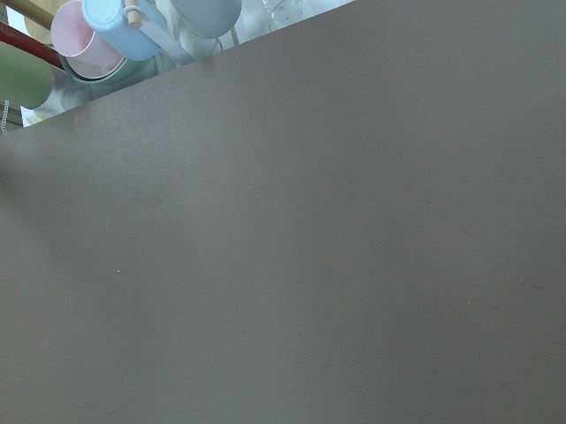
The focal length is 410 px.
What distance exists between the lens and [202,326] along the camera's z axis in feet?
1.529

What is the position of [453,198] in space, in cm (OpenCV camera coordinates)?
(16.5, -1.6, 40.0)

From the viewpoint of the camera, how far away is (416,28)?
0.417 m

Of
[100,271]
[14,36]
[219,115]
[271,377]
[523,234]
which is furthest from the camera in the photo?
[14,36]

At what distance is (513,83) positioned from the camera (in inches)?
15.37

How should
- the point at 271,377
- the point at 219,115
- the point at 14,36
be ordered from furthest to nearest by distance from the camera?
the point at 14,36, the point at 219,115, the point at 271,377

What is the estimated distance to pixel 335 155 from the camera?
17.08 inches

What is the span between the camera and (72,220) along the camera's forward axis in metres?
0.522

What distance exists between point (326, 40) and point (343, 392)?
1.215 feet

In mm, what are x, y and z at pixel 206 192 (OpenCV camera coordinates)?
(-88, -26, 472)

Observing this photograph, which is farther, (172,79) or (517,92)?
(172,79)

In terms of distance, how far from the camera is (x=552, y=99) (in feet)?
1.249

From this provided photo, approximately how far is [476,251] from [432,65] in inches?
7.42

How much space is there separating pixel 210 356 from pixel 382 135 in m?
0.305

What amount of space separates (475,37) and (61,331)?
580 millimetres

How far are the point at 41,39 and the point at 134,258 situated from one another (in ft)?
1.374

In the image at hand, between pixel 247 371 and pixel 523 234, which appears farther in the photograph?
pixel 247 371

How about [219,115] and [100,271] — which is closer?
[219,115]

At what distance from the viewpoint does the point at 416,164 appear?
0.411m

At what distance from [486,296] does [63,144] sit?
525 mm

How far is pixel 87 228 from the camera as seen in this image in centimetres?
51.5

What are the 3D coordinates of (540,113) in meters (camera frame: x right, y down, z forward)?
(0.240, -0.094, 0.383)

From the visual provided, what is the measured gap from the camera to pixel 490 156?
0.393 meters
